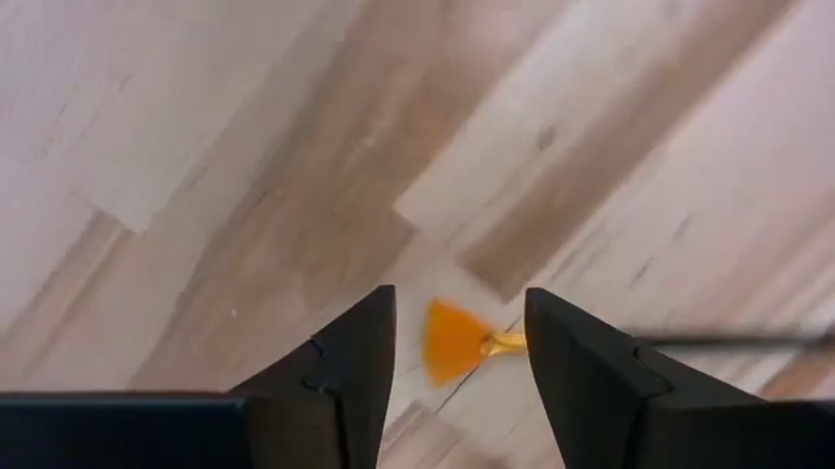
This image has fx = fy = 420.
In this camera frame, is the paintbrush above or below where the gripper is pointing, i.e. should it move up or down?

Direction: down.

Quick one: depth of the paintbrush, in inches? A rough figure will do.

Depth: 5 inches.

